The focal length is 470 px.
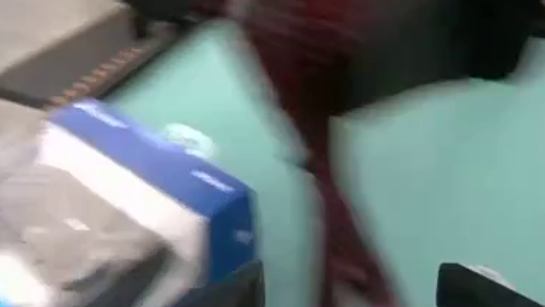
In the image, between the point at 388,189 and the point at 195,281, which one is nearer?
the point at 195,281

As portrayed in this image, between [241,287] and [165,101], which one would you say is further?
[165,101]

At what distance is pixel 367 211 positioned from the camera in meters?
0.405

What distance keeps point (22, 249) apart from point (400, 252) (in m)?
0.266

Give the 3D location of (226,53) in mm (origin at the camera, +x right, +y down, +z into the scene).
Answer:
(-61, -135, 664)

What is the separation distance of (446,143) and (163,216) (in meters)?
0.306

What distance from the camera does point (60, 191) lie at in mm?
352

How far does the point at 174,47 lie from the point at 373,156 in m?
0.349

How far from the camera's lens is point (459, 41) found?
0.114m

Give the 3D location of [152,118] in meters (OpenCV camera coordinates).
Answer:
(-0.130, -0.037, 0.534)

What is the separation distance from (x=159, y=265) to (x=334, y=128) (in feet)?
0.742

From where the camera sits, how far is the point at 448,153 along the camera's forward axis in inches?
18.35

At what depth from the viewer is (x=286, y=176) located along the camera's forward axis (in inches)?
17.73

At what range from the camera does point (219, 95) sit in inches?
22.74

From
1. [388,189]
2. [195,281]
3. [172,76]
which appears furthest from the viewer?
[172,76]

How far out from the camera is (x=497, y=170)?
44.1 centimetres

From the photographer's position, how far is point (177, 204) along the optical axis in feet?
1.030

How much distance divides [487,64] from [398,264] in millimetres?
260

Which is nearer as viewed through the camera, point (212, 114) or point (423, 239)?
point (423, 239)

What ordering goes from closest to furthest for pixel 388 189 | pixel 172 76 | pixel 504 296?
pixel 504 296, pixel 388 189, pixel 172 76

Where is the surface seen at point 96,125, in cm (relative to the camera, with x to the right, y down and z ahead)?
(-13.7, -2.1, 38.5)

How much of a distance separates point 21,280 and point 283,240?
0.613 ft

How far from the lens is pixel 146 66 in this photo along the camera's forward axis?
0.640 metres
